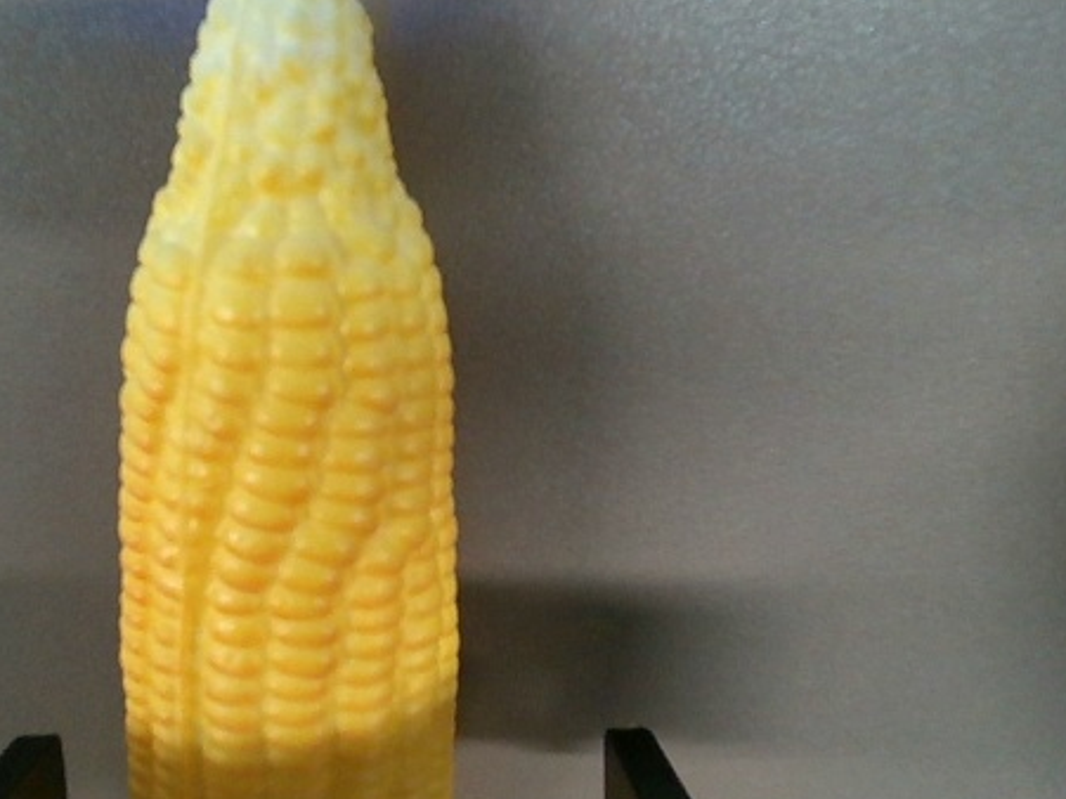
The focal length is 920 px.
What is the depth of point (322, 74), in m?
0.098
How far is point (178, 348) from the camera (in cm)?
10.2
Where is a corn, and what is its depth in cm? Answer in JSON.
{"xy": [284, 403], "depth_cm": 10.0}
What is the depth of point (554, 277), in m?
0.133
